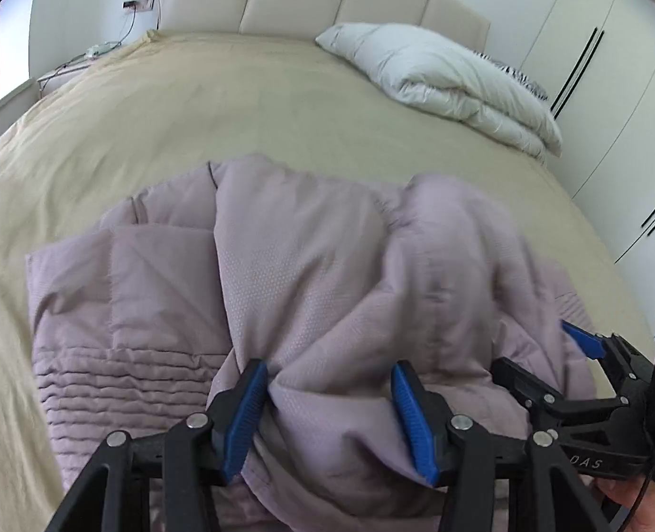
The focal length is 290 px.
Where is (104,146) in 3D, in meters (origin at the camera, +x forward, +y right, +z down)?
(0.279, -0.293, -0.166)

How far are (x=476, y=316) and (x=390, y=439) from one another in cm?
7.5

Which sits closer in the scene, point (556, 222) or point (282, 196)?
point (282, 196)

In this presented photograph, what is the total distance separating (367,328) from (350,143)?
388 millimetres

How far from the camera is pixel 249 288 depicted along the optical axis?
0.396ft

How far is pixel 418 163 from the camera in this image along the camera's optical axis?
0.46 metres

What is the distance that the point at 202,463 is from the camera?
5.7 cm

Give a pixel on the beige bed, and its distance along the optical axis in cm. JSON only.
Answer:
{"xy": [232, 104], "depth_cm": 43.6}

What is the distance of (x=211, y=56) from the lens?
2.264ft

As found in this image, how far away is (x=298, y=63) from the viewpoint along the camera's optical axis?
802mm

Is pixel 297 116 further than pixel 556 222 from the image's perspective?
No

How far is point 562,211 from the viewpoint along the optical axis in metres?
0.64

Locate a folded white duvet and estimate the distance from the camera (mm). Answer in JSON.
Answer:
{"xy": [445, 85], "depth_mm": 665}

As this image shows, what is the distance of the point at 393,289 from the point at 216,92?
1.786 ft

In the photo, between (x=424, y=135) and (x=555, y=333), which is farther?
(x=424, y=135)

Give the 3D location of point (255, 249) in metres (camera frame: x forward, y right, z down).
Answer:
(0.130, -0.033, -0.008)

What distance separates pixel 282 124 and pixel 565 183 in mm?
1945

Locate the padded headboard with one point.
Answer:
[327, 4]

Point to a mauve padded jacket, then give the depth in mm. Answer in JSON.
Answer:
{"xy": [303, 270], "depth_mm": 125}

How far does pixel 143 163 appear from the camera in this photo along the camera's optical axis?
10.81 inches

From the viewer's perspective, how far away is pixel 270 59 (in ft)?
2.51
